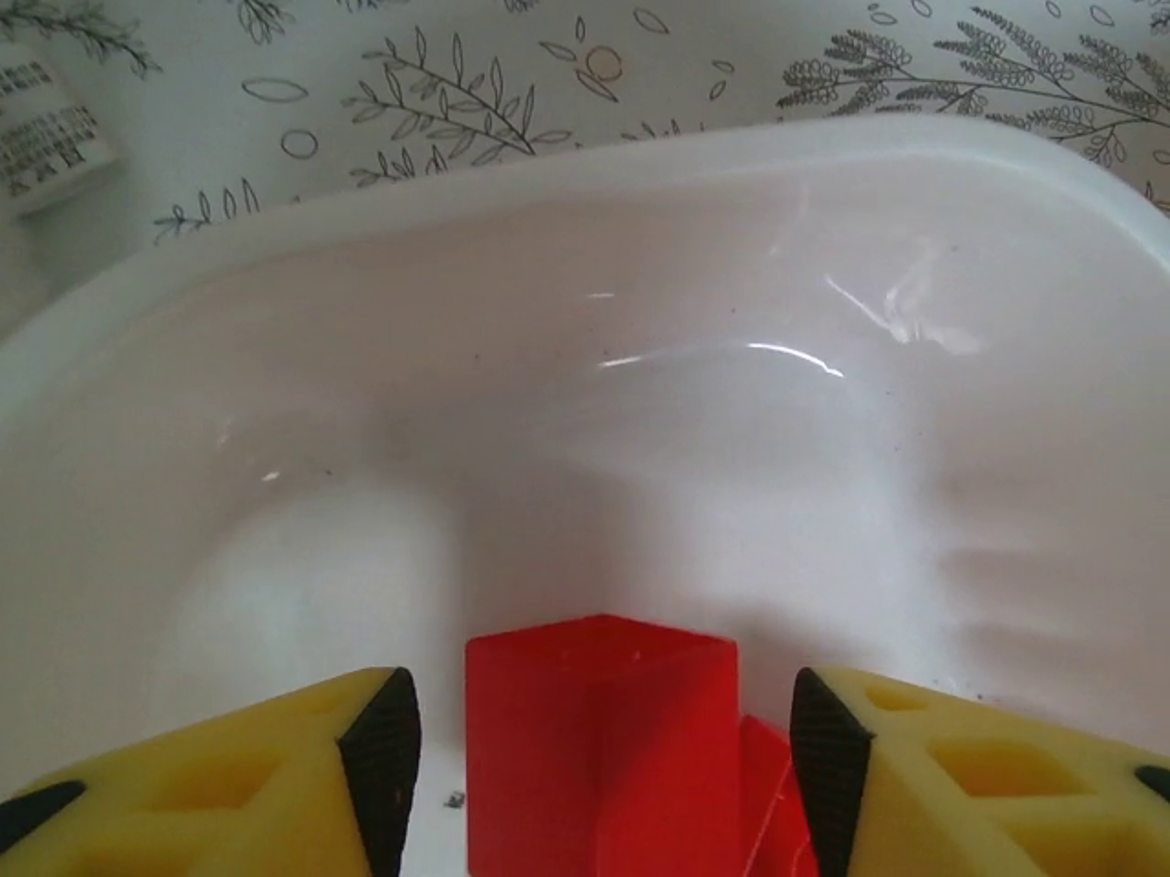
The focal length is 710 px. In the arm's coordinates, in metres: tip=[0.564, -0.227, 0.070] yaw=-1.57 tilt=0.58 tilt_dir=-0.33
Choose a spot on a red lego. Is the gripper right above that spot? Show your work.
Red lego: at (598, 695)
Where the gripper would land: (592, 684)
Offset right in the picture ~ 0.000 m
Offset up in the picture ~ -0.001 m
Picture right, in the arm's axes = (cos(yaw), sin(yaw)) = (cos(-1.57), sin(-1.57)) = (0.001, -1.000)
Picture up, in the arm's axes = (-sin(yaw), cos(yaw)) = (1.000, 0.001)
Move = offset right * picture right + offset up * picture up = 0.000 * (0.001, -1.000) + (-0.001) * (1.000, 0.001) = (-0.001, 0.000) m
Target = tip + move = (0.564, -0.227) + (-0.001, 0.000) = (0.563, -0.227) m
Distance to move = sqrt((-0.001)**2 + 0.000**2) = 0.001 m
Lined up (within 0.02 m)? 0.001 < 0.02, so yes
